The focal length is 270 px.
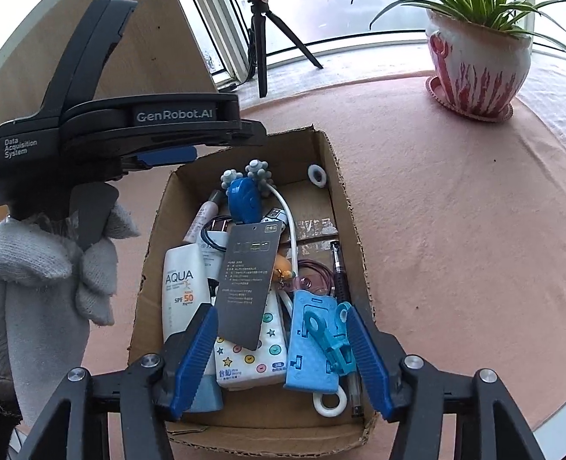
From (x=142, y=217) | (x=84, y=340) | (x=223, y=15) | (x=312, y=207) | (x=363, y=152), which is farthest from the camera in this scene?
(x=223, y=15)

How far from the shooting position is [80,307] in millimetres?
107

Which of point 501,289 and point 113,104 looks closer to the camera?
point 113,104

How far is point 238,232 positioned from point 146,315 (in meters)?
0.105

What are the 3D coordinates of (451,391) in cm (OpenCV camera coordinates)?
(5.4, 5.0, 6.0)

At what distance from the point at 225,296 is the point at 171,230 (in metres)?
0.100

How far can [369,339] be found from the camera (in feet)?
0.287

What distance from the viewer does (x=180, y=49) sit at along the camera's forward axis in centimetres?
37.4

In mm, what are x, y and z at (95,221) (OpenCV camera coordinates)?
(-101, -6, 118)

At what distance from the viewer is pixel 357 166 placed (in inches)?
11.43

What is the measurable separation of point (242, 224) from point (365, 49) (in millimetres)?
544

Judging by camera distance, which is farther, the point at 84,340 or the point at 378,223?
the point at 378,223

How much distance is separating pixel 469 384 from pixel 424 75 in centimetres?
49.5

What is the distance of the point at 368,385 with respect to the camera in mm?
77

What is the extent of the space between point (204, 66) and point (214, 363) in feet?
1.538

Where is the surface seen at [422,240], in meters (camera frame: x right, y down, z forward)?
(0.128, 0.009, 0.221)

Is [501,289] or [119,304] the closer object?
[501,289]

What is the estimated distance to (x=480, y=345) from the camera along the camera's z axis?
0.511 feet

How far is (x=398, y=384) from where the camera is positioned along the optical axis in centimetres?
6.5

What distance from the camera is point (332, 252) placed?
229 mm

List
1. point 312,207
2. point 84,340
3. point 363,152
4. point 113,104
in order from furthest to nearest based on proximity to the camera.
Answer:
point 363,152 → point 312,207 → point 84,340 → point 113,104

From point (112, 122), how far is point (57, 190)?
0.048m

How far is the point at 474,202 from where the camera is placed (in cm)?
22.5
